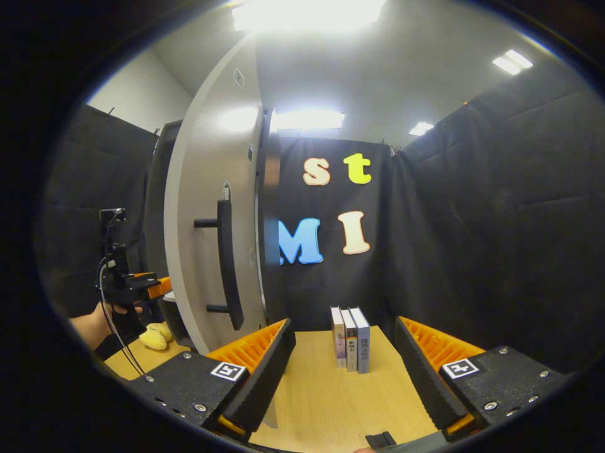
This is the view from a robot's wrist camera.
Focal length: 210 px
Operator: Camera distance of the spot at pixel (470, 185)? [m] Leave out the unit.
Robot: 0.609
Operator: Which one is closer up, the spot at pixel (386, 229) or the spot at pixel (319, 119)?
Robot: spot at pixel (386, 229)
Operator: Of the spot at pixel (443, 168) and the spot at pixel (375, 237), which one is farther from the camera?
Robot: spot at pixel (375, 237)
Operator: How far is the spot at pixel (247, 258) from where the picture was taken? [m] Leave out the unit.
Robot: 0.417
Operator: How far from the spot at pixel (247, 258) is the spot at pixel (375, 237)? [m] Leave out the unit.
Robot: 0.977
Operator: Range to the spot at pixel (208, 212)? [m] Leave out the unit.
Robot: 0.221
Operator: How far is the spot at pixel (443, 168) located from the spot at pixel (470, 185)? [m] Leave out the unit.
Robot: 0.214
